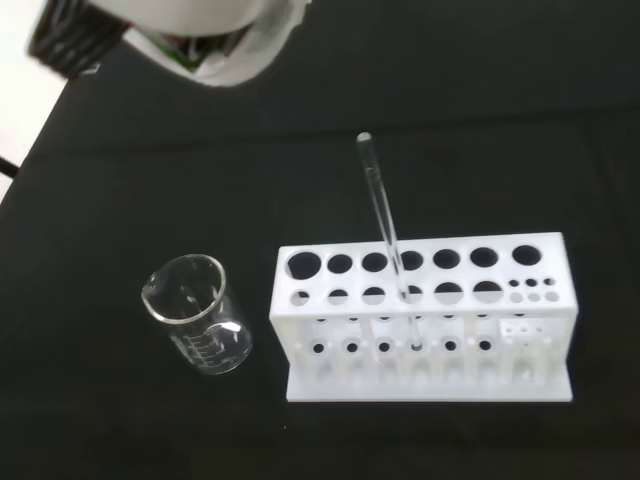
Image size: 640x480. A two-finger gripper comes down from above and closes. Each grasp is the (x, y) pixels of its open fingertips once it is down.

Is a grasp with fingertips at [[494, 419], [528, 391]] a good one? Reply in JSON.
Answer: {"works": false, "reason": "misses"}

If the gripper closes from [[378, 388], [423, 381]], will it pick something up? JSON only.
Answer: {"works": false, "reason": "misses"}

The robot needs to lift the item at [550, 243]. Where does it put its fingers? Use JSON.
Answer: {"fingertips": [[346, 186], [383, 158]]}

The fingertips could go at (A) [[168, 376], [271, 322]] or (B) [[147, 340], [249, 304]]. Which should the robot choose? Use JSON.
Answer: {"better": "B", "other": "slips"}

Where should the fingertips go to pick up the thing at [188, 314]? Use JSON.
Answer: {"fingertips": [[148, 335], [242, 280]]}

